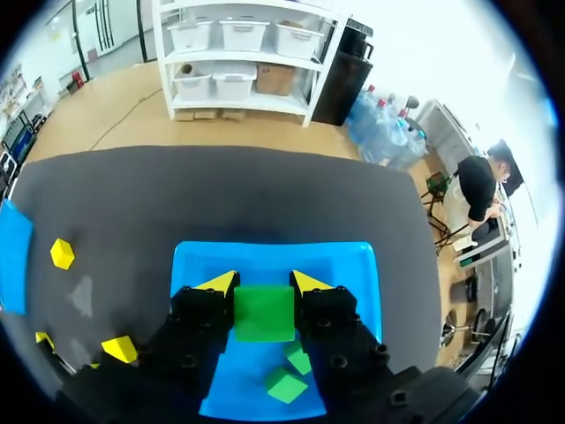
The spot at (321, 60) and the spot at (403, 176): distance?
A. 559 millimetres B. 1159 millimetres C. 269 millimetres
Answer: B. 1159 millimetres
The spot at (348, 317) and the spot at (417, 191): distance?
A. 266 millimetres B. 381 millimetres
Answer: B. 381 millimetres
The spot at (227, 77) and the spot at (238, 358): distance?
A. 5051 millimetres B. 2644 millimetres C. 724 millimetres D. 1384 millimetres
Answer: D. 1384 millimetres
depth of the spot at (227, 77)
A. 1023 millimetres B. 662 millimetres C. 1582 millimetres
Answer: A. 1023 millimetres
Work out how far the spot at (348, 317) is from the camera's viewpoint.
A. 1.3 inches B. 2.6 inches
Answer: B. 2.6 inches
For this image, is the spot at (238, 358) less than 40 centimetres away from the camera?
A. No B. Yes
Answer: B. Yes
